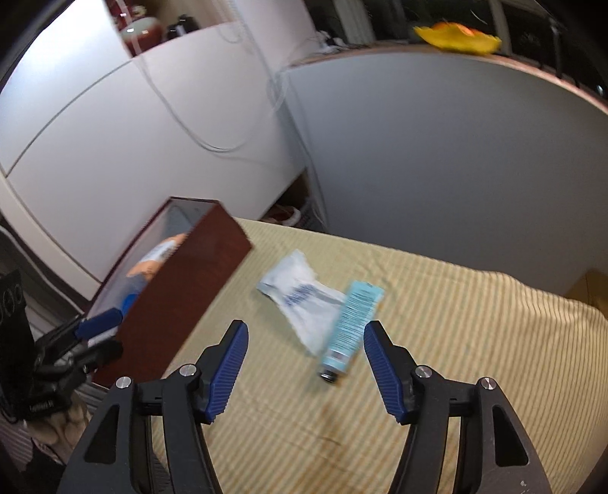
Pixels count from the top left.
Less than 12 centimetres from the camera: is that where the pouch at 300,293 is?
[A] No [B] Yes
A
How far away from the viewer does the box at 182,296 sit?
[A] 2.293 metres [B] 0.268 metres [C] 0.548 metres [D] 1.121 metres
B
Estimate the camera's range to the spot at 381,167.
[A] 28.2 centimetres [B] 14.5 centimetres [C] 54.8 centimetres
C
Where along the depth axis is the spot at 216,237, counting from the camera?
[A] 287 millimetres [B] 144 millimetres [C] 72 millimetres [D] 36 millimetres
A
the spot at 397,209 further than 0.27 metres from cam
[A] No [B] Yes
B
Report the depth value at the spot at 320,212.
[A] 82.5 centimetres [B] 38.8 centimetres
A
